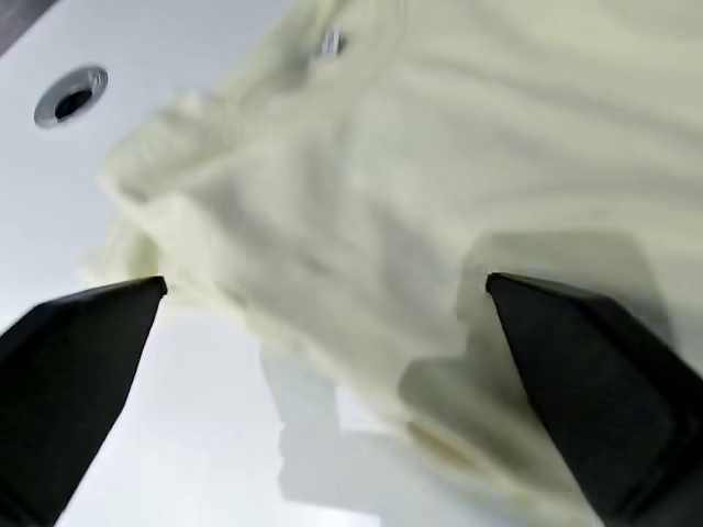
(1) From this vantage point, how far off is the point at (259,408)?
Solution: 122 mm
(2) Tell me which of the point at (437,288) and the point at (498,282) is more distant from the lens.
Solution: the point at (437,288)
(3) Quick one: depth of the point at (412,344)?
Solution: 107 mm
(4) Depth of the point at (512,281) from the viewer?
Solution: 88 mm
